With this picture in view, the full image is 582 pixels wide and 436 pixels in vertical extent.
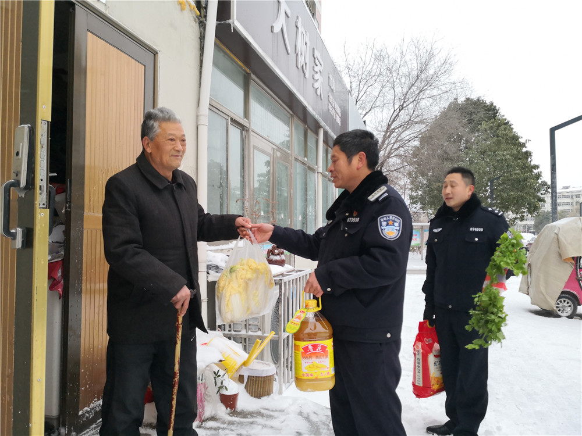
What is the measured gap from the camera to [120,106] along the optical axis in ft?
10.3

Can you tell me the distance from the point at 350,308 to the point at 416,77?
2319 cm

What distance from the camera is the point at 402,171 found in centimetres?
2697

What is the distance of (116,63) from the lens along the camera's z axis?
305 cm

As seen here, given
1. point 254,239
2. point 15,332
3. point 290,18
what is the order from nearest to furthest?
point 15,332 < point 254,239 < point 290,18

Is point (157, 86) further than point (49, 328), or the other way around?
point (157, 86)

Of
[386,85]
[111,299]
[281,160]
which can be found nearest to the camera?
[111,299]

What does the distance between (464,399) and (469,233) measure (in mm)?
1255

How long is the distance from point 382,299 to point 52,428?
2.27 m

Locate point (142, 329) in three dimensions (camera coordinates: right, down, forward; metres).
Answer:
(-0.82, 0.61, 2.30)

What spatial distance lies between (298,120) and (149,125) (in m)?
6.54

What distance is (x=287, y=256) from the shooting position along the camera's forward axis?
8.24 metres

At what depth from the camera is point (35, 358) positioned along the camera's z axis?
62.5 inches

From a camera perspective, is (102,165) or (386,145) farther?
(386,145)

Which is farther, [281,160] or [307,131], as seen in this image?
[307,131]

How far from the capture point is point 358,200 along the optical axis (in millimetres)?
2379

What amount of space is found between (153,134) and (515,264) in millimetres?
2518

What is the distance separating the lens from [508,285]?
12.3 m

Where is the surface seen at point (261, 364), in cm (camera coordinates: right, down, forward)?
(-27, 133, 379)

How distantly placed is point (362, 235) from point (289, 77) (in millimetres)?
4644

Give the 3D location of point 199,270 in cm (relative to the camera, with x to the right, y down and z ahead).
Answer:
(-87, 50, 398)

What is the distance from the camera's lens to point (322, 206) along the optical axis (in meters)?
11.4

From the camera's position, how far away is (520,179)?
27.5 metres
